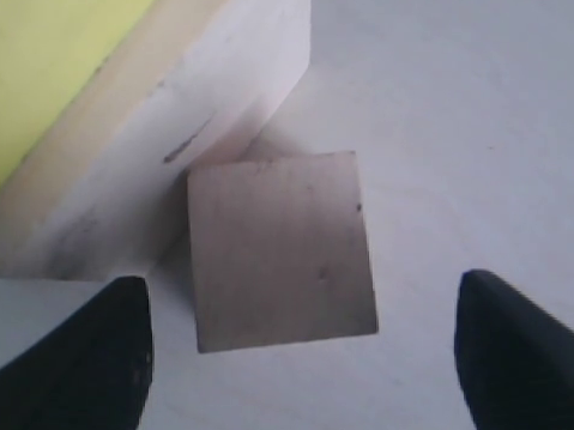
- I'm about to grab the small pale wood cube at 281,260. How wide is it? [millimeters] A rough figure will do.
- Around 38 mm.
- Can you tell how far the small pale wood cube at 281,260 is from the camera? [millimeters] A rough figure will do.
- Around 126 mm.
